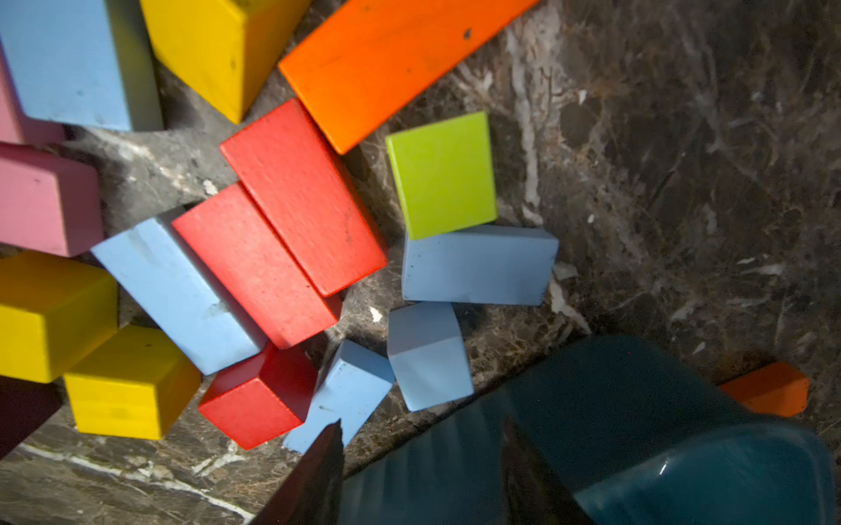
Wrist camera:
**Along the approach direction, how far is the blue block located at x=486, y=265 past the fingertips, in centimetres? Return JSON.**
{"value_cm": 4.3}

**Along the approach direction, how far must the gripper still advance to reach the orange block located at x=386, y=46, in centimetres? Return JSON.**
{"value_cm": 4.1}

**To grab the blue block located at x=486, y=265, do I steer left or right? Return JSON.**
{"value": "right"}

